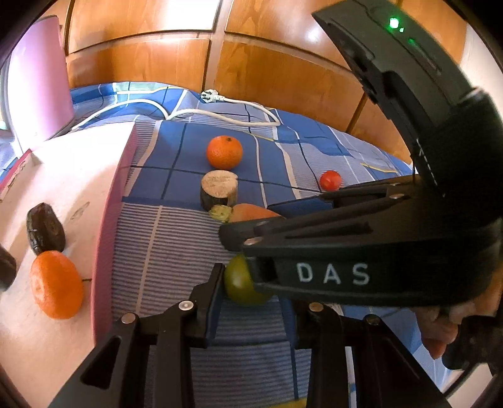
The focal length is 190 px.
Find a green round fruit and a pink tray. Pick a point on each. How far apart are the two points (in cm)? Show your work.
Green round fruit: pixel (239, 284), depth ≈ 10.1 cm
Pink tray: pixel (104, 251), depth ≈ 8.9 cm
Offset across the image ≈ 8.1 cm
Depth offset = 10.1 - 8.9 = 1.2 cm
Total distance = √(offset across the image² + depth offset²) = √(8.1² + 1.2²) = 8.2 cm
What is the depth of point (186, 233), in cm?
13.9
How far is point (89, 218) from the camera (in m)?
0.12
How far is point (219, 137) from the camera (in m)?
0.19
